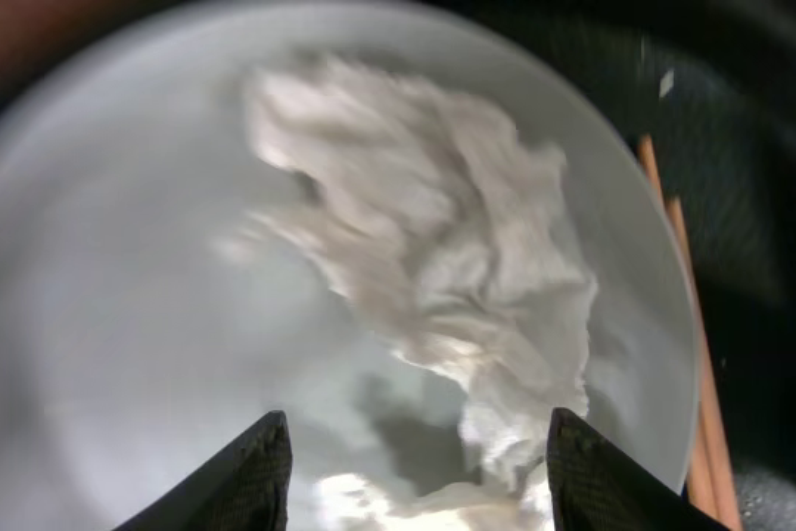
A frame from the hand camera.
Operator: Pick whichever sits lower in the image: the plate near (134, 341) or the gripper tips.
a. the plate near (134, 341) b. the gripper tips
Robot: b
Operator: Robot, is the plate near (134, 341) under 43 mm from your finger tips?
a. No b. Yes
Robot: a
